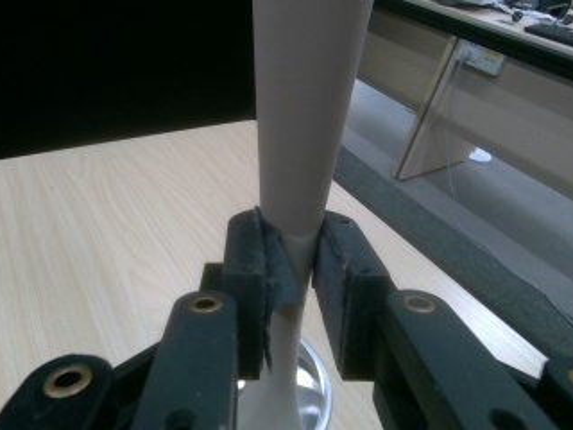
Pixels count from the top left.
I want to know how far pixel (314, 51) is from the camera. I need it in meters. 0.066 m
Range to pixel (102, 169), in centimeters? 54.7 cm
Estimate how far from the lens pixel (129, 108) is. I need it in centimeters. 62.9 cm
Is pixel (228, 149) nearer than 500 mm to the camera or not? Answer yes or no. no
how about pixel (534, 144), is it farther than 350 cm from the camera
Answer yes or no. no
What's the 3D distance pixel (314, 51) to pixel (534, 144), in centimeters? 171.0 cm
